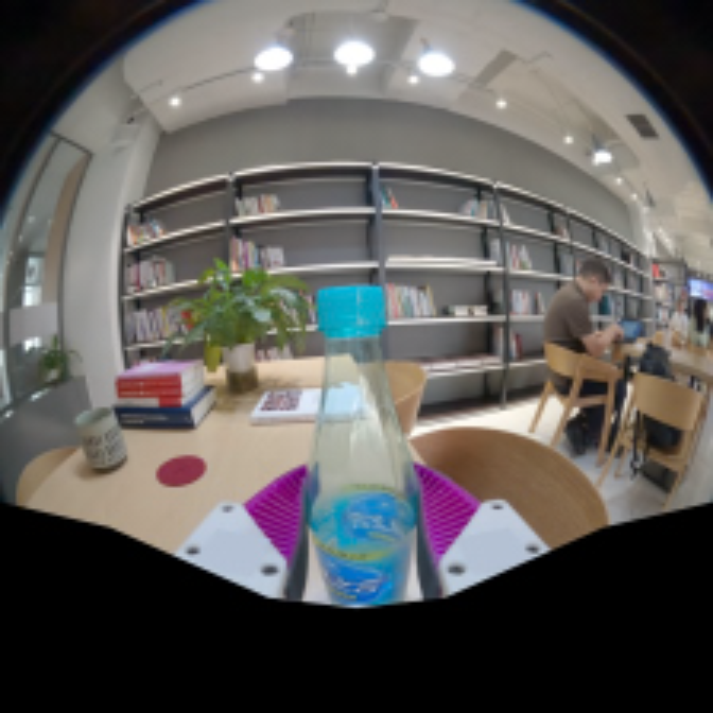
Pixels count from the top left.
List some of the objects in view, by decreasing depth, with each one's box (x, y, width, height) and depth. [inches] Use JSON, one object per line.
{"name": "bookshelf", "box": [118, 162, 538, 242], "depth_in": 88.3}
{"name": "wooden chair", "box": [528, 344, 93, 121], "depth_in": 45.3}
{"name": "wooden chair", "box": [385, 360, 42, 76], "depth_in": 40.3}
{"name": "green potted plant", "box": [162, 258, 147, 134], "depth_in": 24.0}
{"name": "white book", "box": [251, 388, 70, 39], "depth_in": 22.6}
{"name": "red book", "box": [115, 360, 89, 32], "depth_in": 19.2}
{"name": "red book", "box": [115, 385, 89, 22], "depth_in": 19.0}
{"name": "dark blue book", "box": [115, 385, 101, 45], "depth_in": 18.5}
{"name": "red round coaster", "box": [156, 455, 51, 32], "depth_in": 13.4}
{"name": "wooden chair", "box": [411, 427, 197, 120], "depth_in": 13.4}

